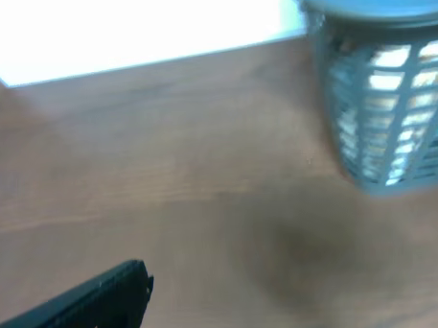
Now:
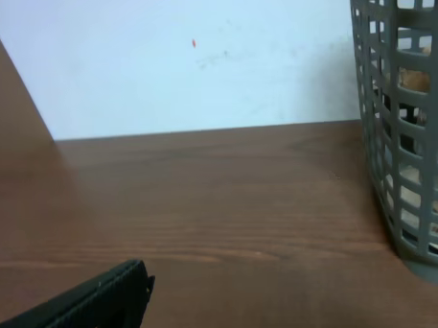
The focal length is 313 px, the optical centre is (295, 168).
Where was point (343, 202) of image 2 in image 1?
[304, 130]
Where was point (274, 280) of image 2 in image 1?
[257, 204]
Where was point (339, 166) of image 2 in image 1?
[298, 93]
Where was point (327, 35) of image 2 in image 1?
out of view
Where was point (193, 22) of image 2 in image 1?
out of view
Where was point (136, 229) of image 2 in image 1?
[134, 176]
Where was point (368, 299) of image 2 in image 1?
[326, 209]
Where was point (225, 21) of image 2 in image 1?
out of view
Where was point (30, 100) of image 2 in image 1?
out of view
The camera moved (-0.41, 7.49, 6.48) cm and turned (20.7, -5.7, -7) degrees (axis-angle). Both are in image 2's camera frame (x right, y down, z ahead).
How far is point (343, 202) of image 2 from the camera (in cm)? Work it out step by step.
In image 1: (304, 130)
Lens distortion: small
With the camera's turn undone = (304, 130) rotated by (-20.7, 5.7, 7) degrees = (334, 248)
Parallax in y = 248 - 202 = 46 px
Pixels from centre = 248 - 168 = 80 px
Depth = (focal length * move down - pixels from centre * move ahead) / parallax = (313 * 7.49 - 80 * 6.48) / 46 = (2344.37 - 518.4) / 46 = 1825.97 / 46 = 39.7 cm
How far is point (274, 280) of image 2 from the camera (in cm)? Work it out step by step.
In image 1: (257, 204)
Lens distortion: small
With the camera's turn undone = (257, 204) rotated by (-20.7, 5.7, 7) degrees = (274, 324)
Parallax in y = 324 - 280 = 44 px
Pixels from centre = 324 - 168 = 156 px
Depth = (focal length * move down - pixels from centre * move ahead) / parallax = (313 * 7.49 - 156 * 6.48) / 44 = (2344.37 - 1010.88) / 44 = 1333.49 / 44 = 30.3 cm
